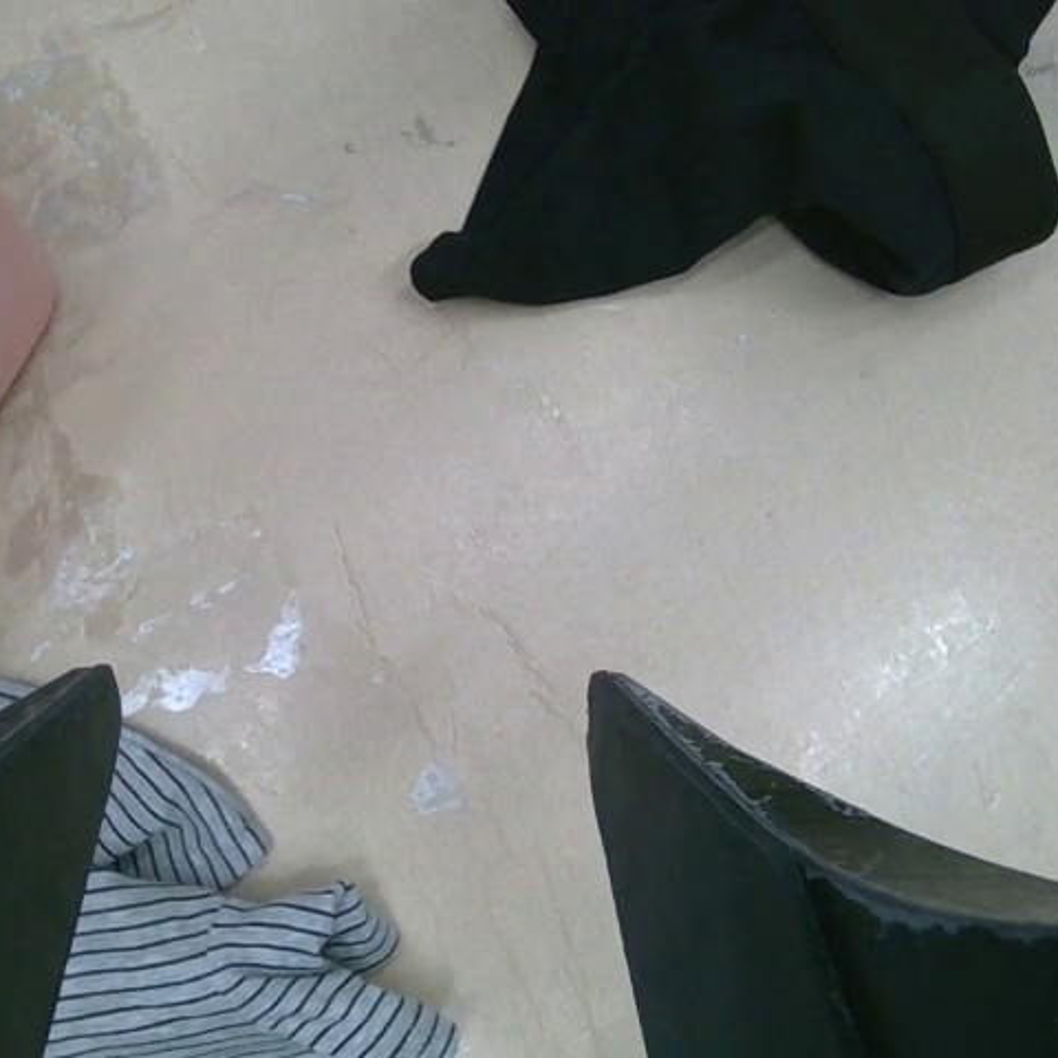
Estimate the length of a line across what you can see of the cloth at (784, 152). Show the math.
Actual size ≈ 17.7 cm
Opposite edges: (494, 152), (1048, 152)
Apparent size = 1048 − 494 = 554 px
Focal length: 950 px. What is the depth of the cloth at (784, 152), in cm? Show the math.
Distance = focal length × actual size / apparent size = 950 × 17.7 / 554 = 30.4 cm
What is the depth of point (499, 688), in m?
0.323
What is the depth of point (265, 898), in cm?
31.5
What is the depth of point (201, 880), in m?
0.311
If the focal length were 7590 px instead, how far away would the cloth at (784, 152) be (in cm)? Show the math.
Distance = focal length × actual size / apparent size = 7590 × 17.7 / 554 = 242.5 cm
